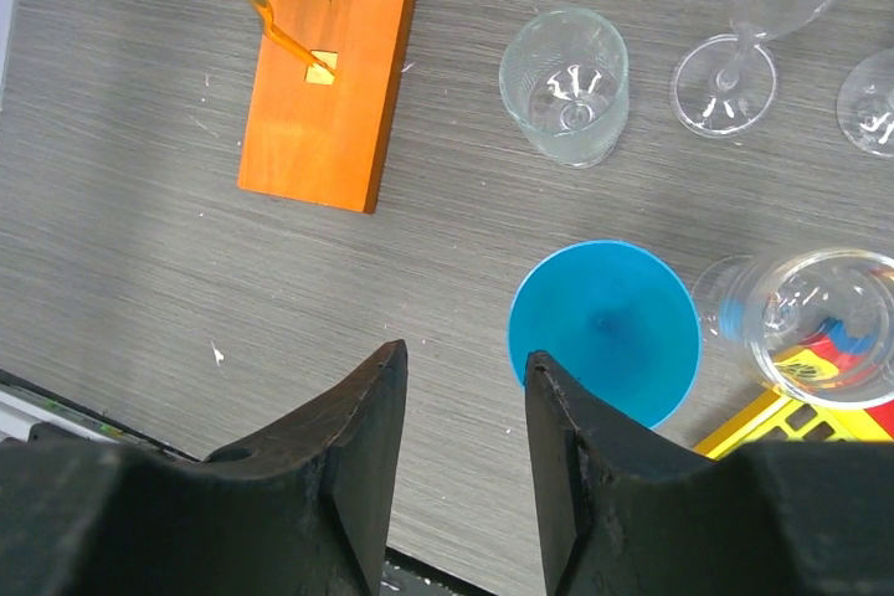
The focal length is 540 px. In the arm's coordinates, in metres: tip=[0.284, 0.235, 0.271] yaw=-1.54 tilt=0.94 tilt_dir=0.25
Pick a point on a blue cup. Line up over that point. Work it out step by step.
Blue cup: pixel (581, 309)
Going straight down, the gripper lands at: (569, 330)
Offset right in the picture ~ 0.021 m
Offset up in the picture ~ 0.014 m
Picture right, in the arm's axes = (cos(yaw), sin(yaw)) = (cos(-1.54), sin(-1.54)) = (0.031, -1.000)
Picture up, in the arm's axes = (-sin(yaw), cos(yaw)) = (1.000, 0.031)
Move = offset right * picture right + offset up * picture up = 0.021 * (0.031, -1.000) + 0.014 * (1.000, 0.031) = (0.015, -0.021) m
Target = tip + move = (0.284, 0.235) + (0.015, -0.021) = (0.299, 0.214) m
Distance to move = sqrt(0.015**2 + (-0.021)**2) = 0.026 m
Lined up before moving (within 0.02 m)? 0.026 >= 0.02, so no
